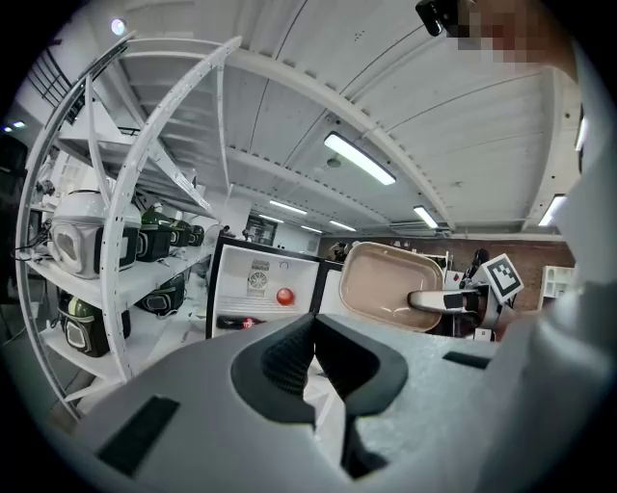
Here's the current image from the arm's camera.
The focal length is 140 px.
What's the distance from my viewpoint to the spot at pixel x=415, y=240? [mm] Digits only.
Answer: 3927
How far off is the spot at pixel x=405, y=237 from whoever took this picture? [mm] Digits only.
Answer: 4150
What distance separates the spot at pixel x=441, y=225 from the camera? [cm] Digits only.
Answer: 311.5
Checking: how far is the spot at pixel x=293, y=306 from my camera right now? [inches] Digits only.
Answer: 26.0
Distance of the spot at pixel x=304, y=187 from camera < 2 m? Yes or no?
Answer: No
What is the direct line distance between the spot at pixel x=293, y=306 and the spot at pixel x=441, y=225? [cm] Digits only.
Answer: 442.4
